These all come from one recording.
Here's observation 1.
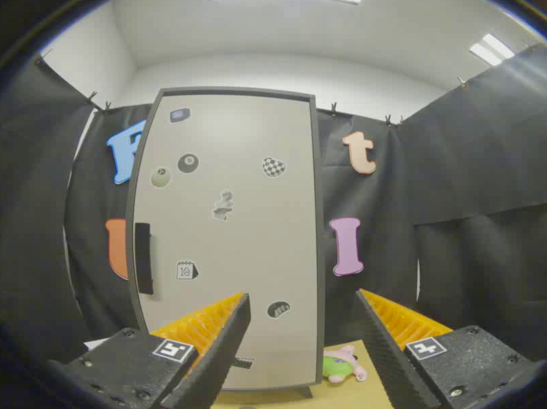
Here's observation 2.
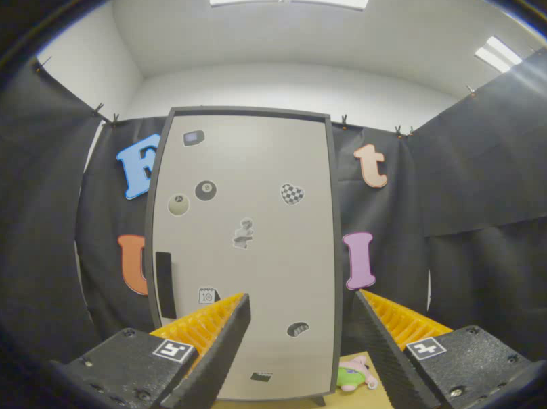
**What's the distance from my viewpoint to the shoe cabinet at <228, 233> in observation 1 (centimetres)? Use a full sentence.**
The camera depth at the shoe cabinet at <228, 233> in observation 1 is 39.0 centimetres.

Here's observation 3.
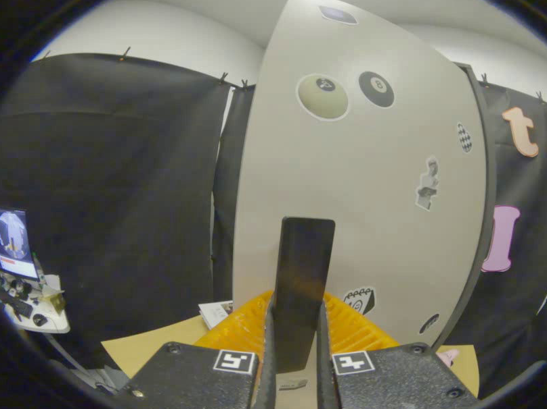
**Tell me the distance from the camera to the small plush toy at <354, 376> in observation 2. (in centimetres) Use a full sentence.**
The estimated depth of the small plush toy at <354, 376> in observation 2 from the camera is 51.7 centimetres.

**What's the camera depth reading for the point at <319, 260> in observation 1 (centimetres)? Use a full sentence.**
Measured from the camera, the point at <319, 260> in observation 1 is 40.7 centimetres away.

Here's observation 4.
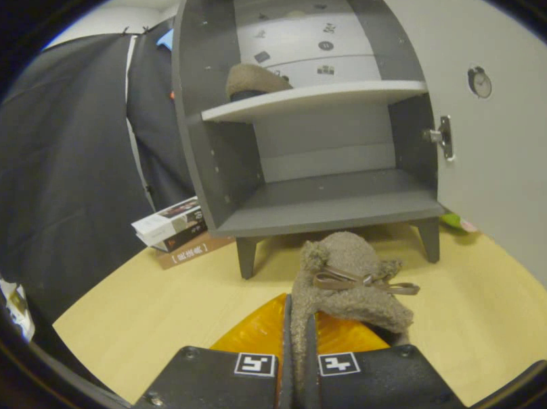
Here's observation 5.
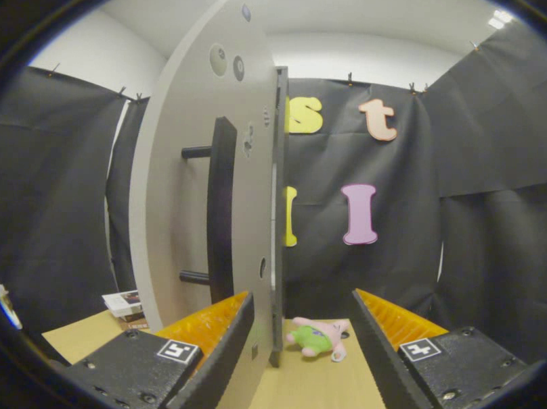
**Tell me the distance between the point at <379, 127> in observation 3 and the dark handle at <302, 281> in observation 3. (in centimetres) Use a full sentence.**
Measured point to point, the point at <379, 127> in observation 3 and the dark handle at <302, 281> in observation 3 are 14.1 centimetres apart.

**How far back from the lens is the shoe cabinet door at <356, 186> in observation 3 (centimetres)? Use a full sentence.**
Relative to the camera, the shoe cabinet door at <356, 186> in observation 3 sits at a depth of 14.9 centimetres.

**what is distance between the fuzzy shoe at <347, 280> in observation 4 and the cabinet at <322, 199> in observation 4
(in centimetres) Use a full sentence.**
Measured point to point, the fuzzy shoe at <347, 280> in observation 4 and the cabinet at <322, 199> in observation 4 are 23.6 centimetres apart.

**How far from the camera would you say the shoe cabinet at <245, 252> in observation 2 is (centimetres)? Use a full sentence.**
From the look of it, the shoe cabinet at <245, 252> in observation 2 is 39.3 centimetres from the camera.

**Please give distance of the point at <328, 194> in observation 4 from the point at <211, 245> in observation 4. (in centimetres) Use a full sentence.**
The distance from the point at <328, 194> in observation 4 to the point at <211, 245> in observation 4 is 30.2 centimetres.

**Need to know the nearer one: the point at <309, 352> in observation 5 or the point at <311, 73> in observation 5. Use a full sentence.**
From the camera's viewpoint, the closer of the point at <309, 352> in observation 5 and the point at <311, 73> in observation 5 is the point at <309, 352> in observation 5.

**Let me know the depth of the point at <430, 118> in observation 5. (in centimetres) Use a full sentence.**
The camera is separated from the point at <430, 118> in observation 5 by 86.9 centimetres.

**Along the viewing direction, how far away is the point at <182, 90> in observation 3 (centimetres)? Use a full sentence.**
The camera sees the point at <182, 90> in observation 3 at a depth of 103.7 centimetres.

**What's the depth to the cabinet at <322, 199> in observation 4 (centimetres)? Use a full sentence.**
The z-distance from the camera to the cabinet at <322, 199> in observation 4 is 34.2 centimetres.

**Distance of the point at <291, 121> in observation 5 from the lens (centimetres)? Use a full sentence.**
The distance between the lens and the point at <291, 121> in observation 5 is 102.9 centimetres.

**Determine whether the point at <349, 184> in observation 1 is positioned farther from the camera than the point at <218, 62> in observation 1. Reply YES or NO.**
NO

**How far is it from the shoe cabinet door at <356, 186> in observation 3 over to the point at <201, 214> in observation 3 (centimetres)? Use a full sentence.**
Going straight from the shoe cabinet door at <356, 186> in observation 3 to the point at <201, 214> in observation 3 covers 115.3 centimetres.

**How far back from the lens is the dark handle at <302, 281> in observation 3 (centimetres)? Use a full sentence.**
The dark handle at <302, 281> in observation 3 lies at roughly 11.2 centimetres from the camera.

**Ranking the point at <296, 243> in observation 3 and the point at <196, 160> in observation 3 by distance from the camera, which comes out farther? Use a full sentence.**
Comparing how far the point at <296, 243> in observation 3 and the point at <196, 160> in observation 3 are from the camera, the farther is the point at <196, 160> in observation 3.

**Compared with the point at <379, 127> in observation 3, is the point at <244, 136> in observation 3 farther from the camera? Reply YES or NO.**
YES

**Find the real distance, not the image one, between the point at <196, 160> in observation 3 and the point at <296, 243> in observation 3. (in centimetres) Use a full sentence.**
distance from the point at <196, 160> in observation 3 to the point at <296, 243> in observation 3 is roughly 118.7 centimetres

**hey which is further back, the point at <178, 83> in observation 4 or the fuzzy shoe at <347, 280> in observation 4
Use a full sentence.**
Of the two, the point at <178, 83> in observation 4 and the fuzzy shoe at <347, 280> in observation 4, the farther is the point at <178, 83> in observation 4.

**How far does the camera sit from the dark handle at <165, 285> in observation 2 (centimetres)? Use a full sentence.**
Measured from the camera, the dark handle at <165, 285> in observation 2 is 33.1 centimetres away.

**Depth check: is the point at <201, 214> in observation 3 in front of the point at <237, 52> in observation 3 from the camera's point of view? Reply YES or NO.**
YES

